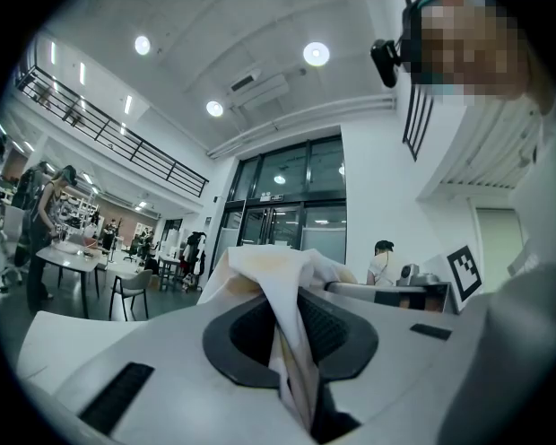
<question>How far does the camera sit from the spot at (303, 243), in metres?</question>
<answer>2.79 m</answer>
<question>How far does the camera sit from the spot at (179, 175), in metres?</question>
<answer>4.03 m</answer>
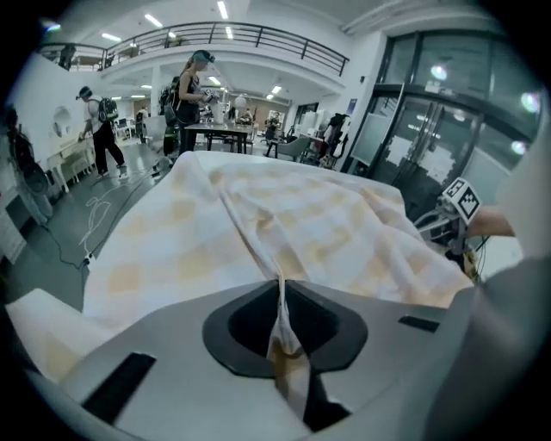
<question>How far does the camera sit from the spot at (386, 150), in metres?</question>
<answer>2.24 m</answer>
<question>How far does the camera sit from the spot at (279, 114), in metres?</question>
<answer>5.41 m</answer>
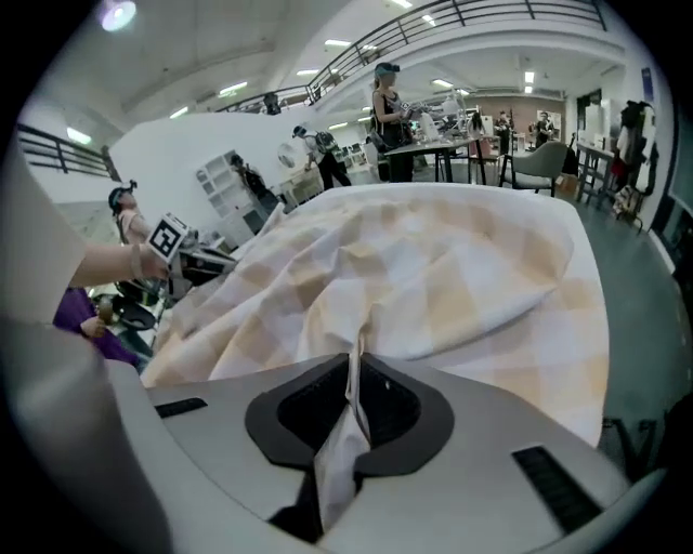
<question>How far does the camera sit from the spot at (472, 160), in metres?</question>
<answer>1.74 m</answer>
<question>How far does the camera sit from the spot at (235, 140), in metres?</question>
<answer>2.42 m</answer>
